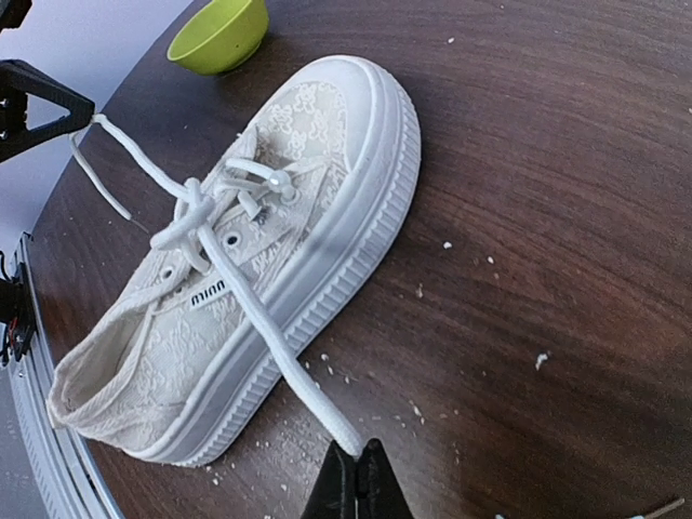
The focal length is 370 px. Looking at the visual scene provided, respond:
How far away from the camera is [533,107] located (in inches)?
6.69

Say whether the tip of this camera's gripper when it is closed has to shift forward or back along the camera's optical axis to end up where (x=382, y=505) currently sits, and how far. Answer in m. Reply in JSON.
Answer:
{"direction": "back", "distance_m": 0.032}

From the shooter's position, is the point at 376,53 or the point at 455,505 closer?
the point at 455,505

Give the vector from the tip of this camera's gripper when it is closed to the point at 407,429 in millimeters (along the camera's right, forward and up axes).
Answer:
(22, 50, -18)

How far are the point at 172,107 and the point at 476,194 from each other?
1.135 feet

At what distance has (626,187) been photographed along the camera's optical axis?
0.135m

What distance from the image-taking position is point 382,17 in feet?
0.833

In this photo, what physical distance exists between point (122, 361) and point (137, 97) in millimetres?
445

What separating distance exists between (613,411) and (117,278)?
1.162 ft

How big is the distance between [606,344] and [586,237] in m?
0.047

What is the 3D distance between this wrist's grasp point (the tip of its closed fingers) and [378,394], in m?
0.062

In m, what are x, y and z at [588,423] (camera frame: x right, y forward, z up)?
(0.092, 0.112, -0.064)

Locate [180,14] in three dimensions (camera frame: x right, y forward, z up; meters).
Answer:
(-0.326, 0.539, 0.462)

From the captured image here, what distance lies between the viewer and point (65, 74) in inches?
17.76

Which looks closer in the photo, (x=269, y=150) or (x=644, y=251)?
(x=644, y=251)

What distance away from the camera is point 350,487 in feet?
0.223

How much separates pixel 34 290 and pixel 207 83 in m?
0.386

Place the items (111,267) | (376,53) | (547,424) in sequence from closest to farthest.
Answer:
1. (547,424)
2. (376,53)
3. (111,267)

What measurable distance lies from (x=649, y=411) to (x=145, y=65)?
0.712 meters

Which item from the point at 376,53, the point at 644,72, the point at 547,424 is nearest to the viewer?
the point at 547,424

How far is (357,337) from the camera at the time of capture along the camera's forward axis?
167mm

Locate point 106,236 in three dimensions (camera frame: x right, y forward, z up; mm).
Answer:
(-249, 316, 22)

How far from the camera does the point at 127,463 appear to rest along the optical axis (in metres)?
0.201

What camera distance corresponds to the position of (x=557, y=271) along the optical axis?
13.9 centimetres

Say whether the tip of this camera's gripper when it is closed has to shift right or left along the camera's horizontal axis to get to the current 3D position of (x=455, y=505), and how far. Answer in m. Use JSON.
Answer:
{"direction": "right", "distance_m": 0.041}

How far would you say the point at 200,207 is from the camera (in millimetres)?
119

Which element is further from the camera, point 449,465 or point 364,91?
point 364,91
